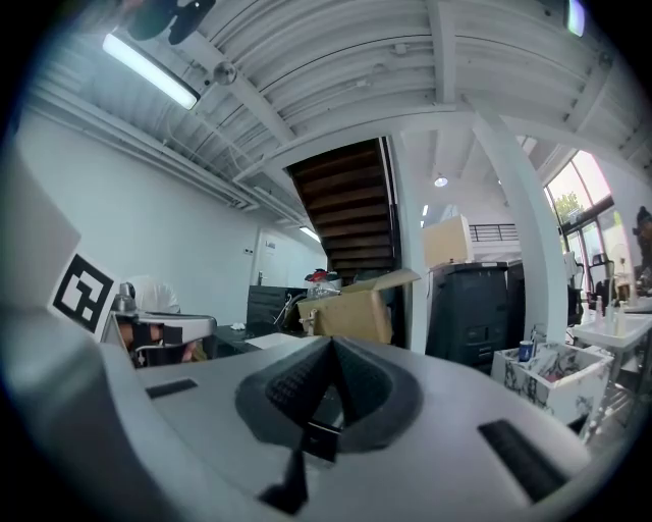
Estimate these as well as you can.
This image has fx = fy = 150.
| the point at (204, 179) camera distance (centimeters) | 176.0 |
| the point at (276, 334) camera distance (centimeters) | 86.6 |
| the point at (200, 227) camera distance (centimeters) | 203.1 |
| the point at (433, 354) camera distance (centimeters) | 93.3 |
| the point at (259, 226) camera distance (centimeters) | 317.2 |
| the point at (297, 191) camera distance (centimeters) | 221.2 |
